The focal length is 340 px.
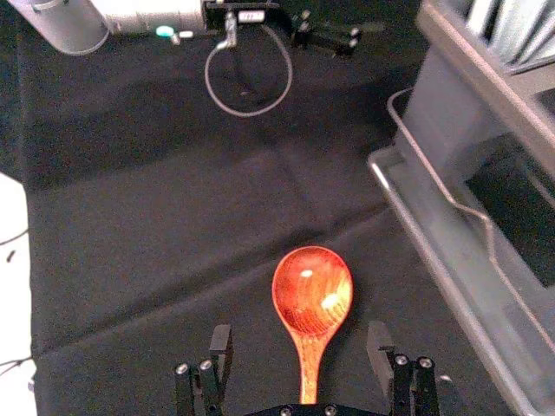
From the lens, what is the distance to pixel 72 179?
0.351m

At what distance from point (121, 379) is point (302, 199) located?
212 millimetres

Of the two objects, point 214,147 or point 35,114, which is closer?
point 214,147

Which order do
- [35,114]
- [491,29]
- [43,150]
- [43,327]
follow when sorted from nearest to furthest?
[491,29] < [43,327] < [43,150] < [35,114]

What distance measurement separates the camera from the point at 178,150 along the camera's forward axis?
0.363 m

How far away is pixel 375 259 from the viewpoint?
0.972 feet

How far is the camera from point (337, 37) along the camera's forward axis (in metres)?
0.284

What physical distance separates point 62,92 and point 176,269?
284 millimetres

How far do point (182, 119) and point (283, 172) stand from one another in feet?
0.442

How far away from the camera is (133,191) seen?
1.118 ft

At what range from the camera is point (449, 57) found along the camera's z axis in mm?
191

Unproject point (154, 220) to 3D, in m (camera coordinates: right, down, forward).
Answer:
(-0.116, 0.011, 0.325)

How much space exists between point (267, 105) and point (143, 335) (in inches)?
10.36

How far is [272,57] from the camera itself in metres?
0.418

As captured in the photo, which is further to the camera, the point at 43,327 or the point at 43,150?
the point at 43,150

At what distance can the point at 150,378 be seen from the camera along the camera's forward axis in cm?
26.1

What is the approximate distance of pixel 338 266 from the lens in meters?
0.263

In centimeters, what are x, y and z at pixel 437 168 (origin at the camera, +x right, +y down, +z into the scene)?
(11.8, -3.0, 25.0)

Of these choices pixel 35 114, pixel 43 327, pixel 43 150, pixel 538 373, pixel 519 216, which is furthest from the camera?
pixel 35 114

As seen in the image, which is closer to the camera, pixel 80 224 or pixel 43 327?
pixel 43 327

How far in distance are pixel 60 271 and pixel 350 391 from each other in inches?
10.50

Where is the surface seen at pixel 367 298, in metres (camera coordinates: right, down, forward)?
(0.075, 0.074, 0.282)

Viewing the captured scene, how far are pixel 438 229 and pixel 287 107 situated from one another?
0.201 metres
